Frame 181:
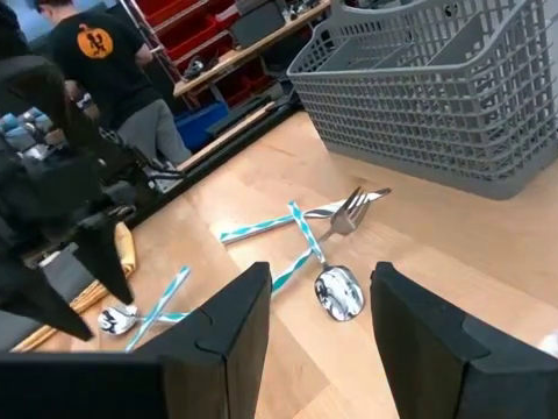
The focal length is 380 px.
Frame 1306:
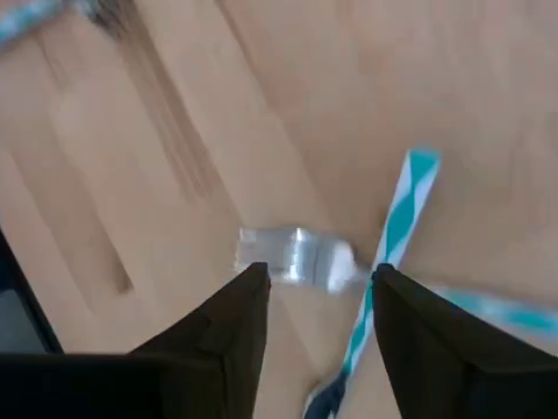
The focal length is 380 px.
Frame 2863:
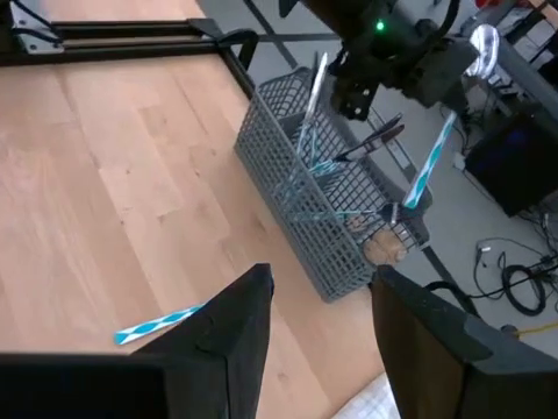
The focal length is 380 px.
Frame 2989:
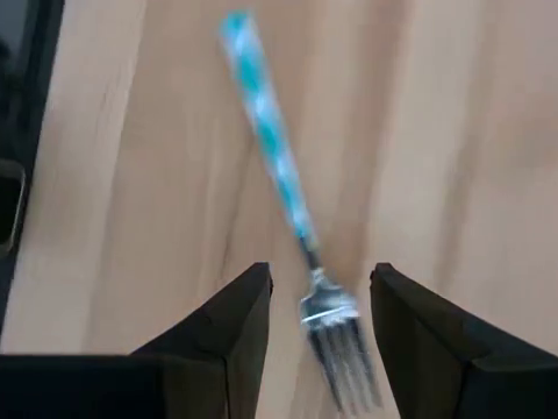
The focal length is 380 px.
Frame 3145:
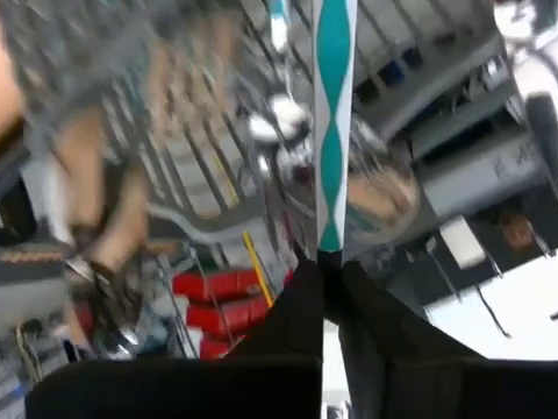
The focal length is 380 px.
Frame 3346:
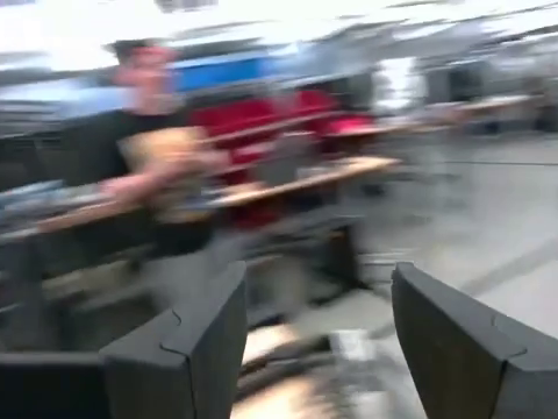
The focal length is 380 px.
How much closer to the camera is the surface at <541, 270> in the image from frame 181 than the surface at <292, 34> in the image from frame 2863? 221.9 cm
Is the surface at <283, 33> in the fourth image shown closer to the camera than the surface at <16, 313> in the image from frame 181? yes
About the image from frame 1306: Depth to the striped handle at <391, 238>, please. 16.8 cm
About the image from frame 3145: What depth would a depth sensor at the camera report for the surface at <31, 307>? 311.4 cm
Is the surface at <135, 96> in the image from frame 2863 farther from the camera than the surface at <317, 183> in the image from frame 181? yes
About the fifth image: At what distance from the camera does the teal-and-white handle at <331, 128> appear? 9.3 cm
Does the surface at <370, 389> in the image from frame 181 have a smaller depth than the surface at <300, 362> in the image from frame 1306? no
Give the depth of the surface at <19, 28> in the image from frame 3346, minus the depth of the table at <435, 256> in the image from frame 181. 283.4 cm
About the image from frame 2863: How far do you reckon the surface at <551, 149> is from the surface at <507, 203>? 40.1 cm
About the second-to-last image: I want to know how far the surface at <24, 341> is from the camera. 346.6 cm
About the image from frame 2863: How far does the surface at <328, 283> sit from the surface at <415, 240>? 13.7 cm
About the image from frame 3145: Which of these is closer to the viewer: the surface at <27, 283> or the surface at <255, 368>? the surface at <255, 368>
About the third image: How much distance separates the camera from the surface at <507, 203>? 226.6 cm
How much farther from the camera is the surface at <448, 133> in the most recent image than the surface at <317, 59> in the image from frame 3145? 418.0 cm
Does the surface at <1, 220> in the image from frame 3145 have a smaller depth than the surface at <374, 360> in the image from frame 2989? no
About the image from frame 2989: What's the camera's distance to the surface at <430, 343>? 7.0 cm
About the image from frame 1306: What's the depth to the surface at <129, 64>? 21.9 cm
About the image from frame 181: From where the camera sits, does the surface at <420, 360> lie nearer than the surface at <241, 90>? yes
